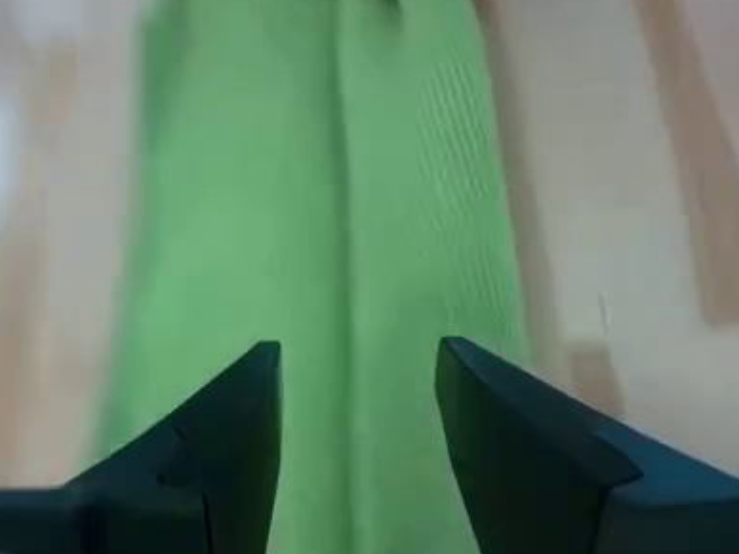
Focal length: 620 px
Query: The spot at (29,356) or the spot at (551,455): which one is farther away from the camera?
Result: the spot at (29,356)
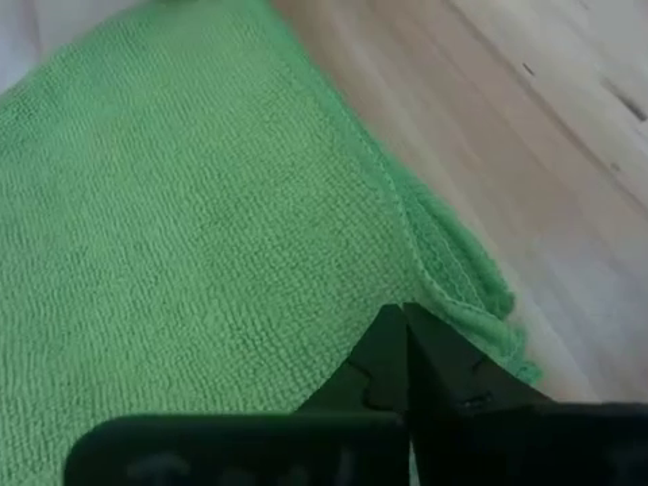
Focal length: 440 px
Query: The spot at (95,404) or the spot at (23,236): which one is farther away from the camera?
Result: the spot at (23,236)
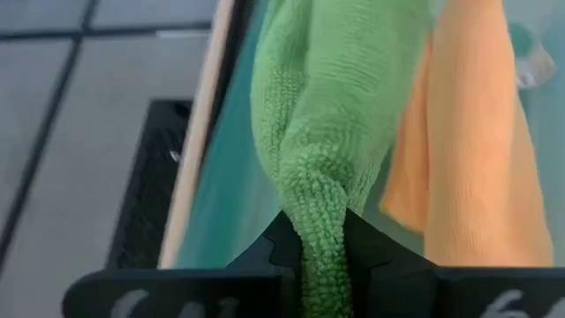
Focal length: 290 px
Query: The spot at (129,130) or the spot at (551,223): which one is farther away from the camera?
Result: the spot at (129,130)
